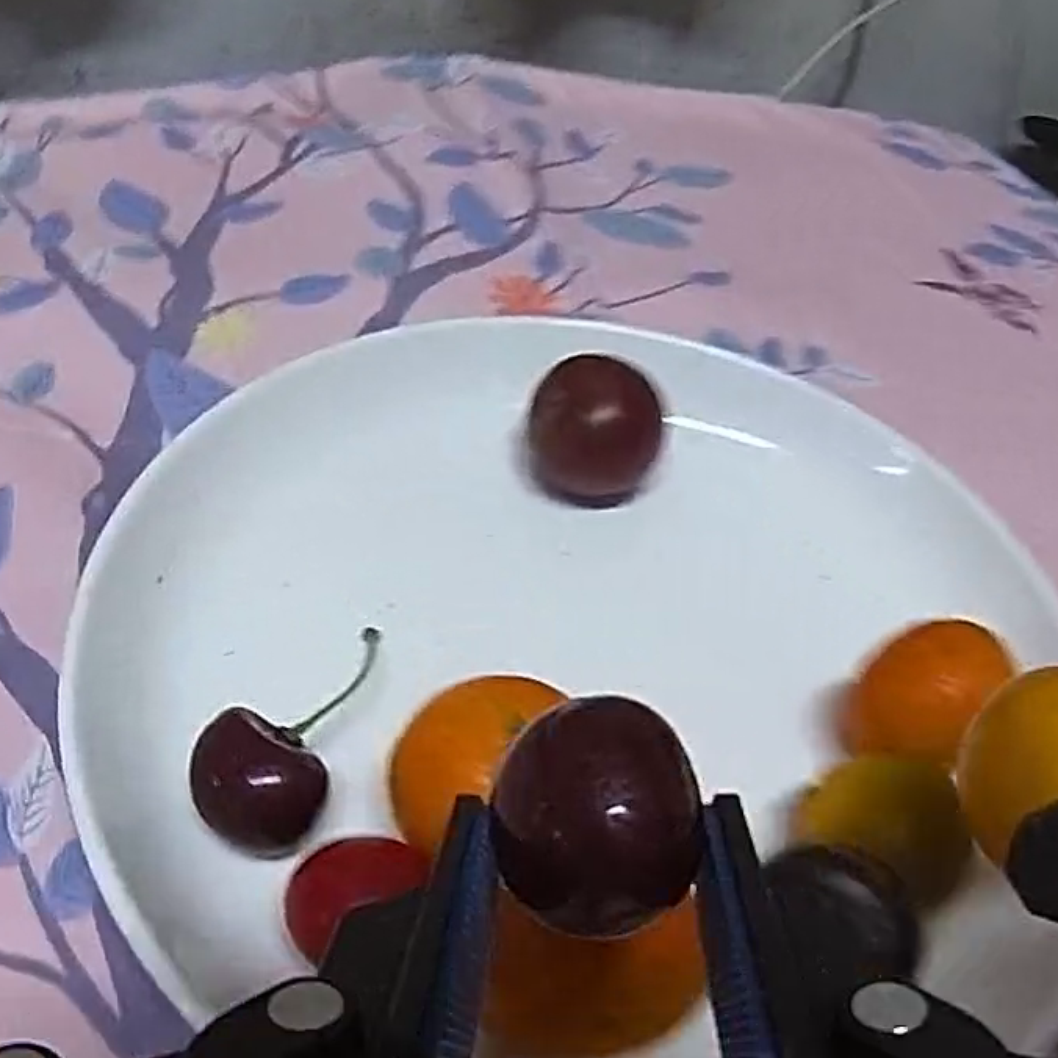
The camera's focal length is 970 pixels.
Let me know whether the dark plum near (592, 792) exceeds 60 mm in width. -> No.
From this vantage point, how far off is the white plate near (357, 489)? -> 257 mm.
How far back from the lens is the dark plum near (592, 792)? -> 112 mm.
